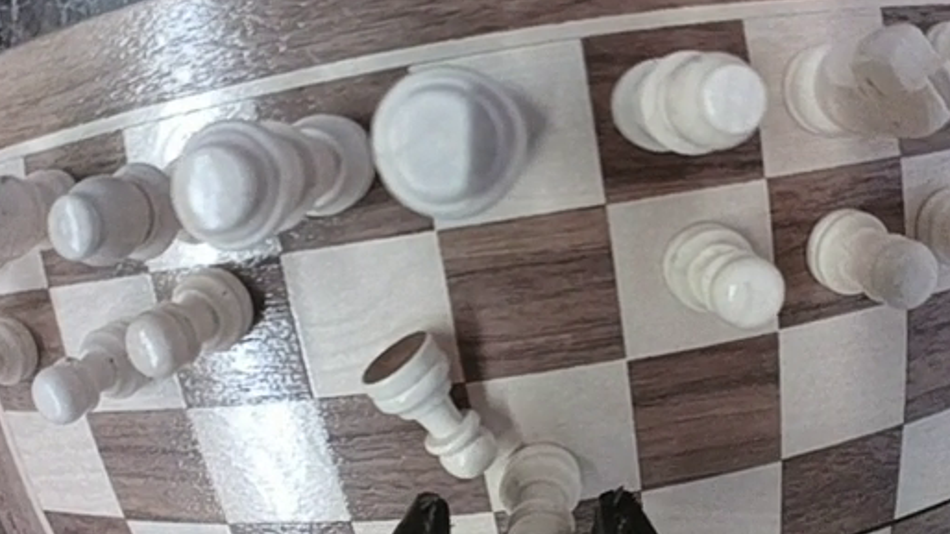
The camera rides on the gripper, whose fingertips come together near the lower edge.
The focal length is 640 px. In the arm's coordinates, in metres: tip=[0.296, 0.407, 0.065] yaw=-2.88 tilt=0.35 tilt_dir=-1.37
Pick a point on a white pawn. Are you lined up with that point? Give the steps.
White pawn: pixel (409, 377)
Where the gripper would land: (521, 483)
Gap right in the image ≈ -0.018 m
Gap up in the image ≈ 0.021 m
Image right, in the arm's axes = (cos(yaw), sin(yaw)) = (cos(-2.88), sin(-2.88)) = (-0.966, -0.259)
Image up, in the arm's axes = (-sin(yaw), cos(yaw)) = (0.259, -0.966)
Move = gap right × image right + gap up × image up = -0.018 × (-0.966, -0.259) + 0.021 × (0.259, -0.966) = (0.023, -0.016) m
Target = tip + move = (0.296, 0.407) + (0.023, -0.016) = (0.319, 0.391) m
Length of the move = √(0.023² + (-0.016)²) = 0.028 m
Lined up (within 0.02 m)? 0.028 ≥ 0.02, so no
